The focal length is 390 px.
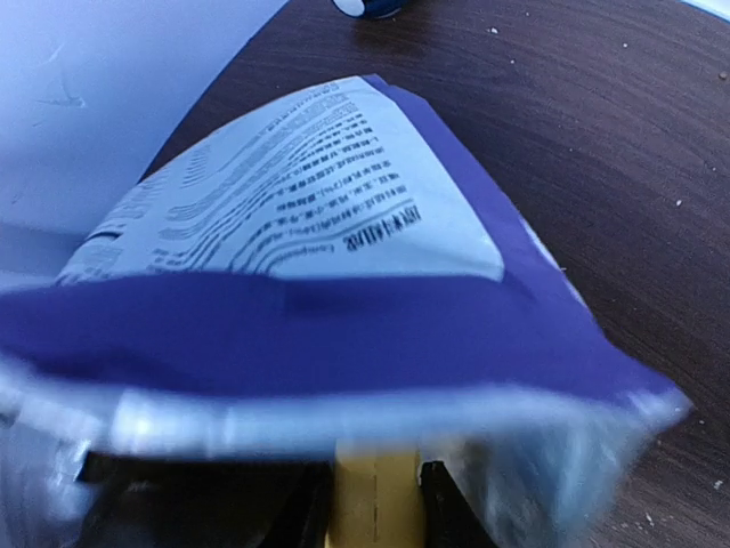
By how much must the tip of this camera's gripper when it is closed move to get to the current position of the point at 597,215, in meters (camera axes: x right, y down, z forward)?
(0.164, -0.096, 0.157)

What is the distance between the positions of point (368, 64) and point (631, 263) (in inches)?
12.79

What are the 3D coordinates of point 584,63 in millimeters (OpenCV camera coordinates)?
(201, -196, 291)

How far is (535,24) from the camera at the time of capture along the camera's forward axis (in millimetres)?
325

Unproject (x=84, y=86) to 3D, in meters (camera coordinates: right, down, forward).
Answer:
(-0.395, -0.255, 0.390)

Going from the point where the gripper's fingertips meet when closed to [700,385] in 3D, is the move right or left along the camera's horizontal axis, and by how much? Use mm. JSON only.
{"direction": "right", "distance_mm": 219}

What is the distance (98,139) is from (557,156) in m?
0.58

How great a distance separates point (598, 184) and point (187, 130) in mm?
496

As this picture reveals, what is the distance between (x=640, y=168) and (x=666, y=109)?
0.08m

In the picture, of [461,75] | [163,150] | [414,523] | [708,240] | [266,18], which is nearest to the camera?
[414,523]

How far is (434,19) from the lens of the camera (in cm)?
37.3

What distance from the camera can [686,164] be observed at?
0.23m

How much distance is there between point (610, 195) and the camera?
0.819ft

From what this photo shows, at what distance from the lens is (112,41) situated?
0.39 meters

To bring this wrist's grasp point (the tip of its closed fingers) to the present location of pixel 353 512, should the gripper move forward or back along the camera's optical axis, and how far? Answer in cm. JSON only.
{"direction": "back", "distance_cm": 1.8}

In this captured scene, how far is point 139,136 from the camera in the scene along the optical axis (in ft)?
1.61

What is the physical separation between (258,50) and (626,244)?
0.52 meters

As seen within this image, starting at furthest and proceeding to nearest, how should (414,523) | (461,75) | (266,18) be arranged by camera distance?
(266,18) > (461,75) > (414,523)

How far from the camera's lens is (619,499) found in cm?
18.5

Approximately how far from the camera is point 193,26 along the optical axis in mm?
462

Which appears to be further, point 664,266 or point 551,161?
point 551,161

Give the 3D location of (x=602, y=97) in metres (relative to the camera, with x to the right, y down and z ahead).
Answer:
(0.203, -0.152, 0.274)

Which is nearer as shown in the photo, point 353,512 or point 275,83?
point 353,512

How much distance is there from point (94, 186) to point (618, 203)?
649mm

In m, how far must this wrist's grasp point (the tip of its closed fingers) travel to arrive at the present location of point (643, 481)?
0.21

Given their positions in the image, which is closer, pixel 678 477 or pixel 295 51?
pixel 678 477

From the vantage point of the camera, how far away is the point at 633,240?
23.4 cm
